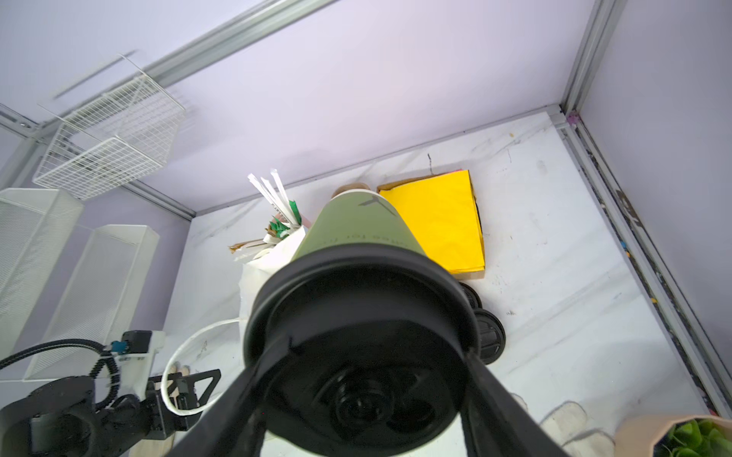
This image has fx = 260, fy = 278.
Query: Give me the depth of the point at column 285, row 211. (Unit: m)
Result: That's 0.596 m.
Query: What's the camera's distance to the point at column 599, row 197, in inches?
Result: The camera is 19.8 in from the point at column 599, row 197.
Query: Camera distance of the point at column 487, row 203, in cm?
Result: The point at column 487, row 203 sits about 55.8 cm away.
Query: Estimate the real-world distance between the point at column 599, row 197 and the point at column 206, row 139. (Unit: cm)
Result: I'd say 89.1 cm.
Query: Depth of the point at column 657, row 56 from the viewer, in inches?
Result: Roughly 15.0 in from the viewpoint.
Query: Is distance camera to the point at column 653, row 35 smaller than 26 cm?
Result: no
